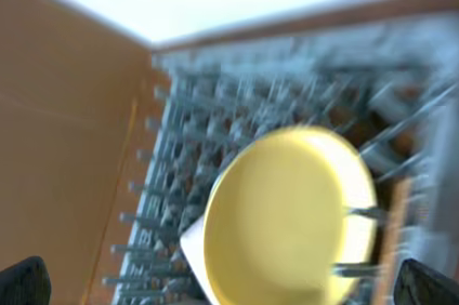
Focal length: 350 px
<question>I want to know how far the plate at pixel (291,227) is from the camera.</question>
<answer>409 mm</answer>
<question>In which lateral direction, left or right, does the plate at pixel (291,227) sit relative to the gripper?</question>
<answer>right</answer>
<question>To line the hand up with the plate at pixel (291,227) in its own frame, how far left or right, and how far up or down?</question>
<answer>right by 84 mm, then down by 170 mm</answer>
